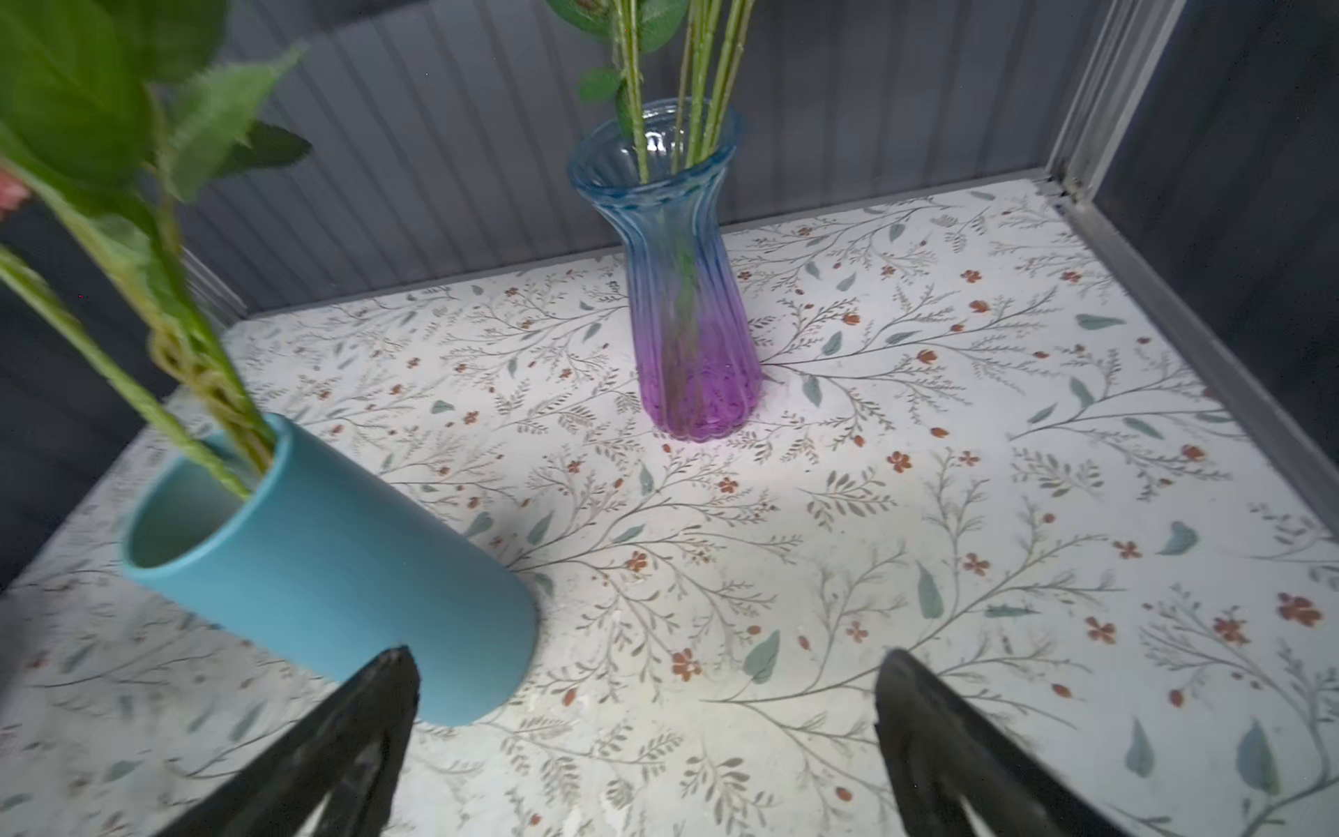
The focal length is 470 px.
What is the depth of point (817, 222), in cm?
54.5
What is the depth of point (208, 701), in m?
0.372
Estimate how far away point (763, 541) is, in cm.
34.1
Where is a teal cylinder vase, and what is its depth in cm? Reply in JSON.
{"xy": [323, 568], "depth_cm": 19.4}
